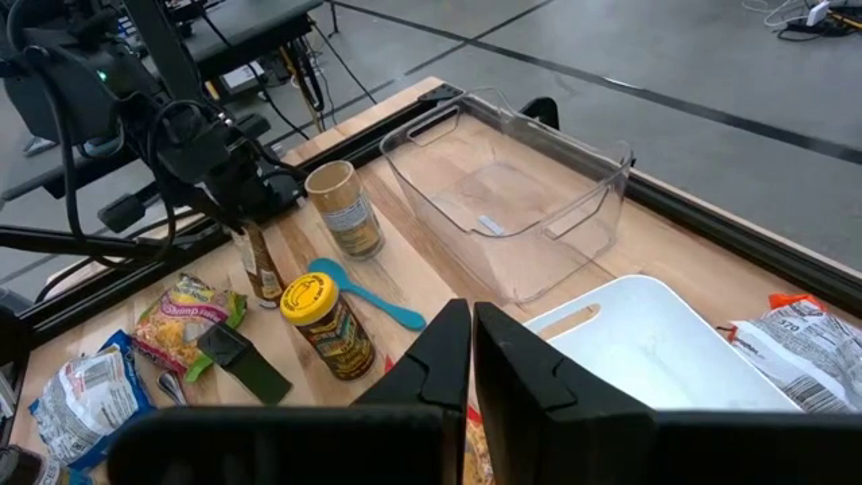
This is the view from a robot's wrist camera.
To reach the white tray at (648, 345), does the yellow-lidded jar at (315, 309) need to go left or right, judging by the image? Right.
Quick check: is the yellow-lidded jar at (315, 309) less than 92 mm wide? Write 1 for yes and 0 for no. 1
